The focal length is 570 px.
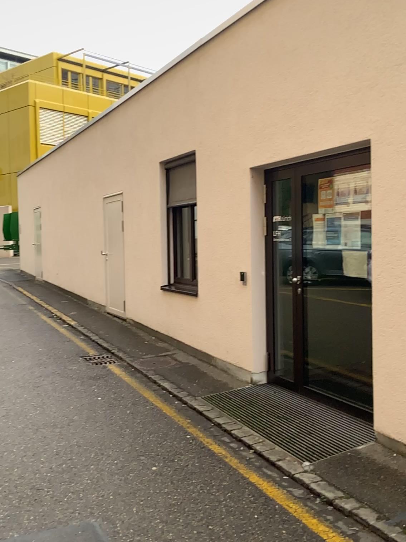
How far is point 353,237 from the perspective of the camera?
4635 mm

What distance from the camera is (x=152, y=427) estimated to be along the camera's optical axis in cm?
462

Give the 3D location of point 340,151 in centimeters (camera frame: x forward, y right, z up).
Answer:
(459, 111, 97)

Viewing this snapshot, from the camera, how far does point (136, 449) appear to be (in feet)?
13.7

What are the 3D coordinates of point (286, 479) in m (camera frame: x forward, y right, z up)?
(3.69, 0.53, -1.33)

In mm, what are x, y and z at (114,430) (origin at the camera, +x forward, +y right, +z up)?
(4556, -702, -1265)

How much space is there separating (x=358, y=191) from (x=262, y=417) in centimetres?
201

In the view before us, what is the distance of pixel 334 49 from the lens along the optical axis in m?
4.44

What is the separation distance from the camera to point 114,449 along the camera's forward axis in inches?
164

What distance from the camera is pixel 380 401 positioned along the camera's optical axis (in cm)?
407

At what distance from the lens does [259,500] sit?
342 centimetres

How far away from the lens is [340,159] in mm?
4728

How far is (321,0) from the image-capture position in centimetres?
455

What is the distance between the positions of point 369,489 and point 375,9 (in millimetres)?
3233

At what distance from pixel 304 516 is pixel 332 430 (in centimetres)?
123
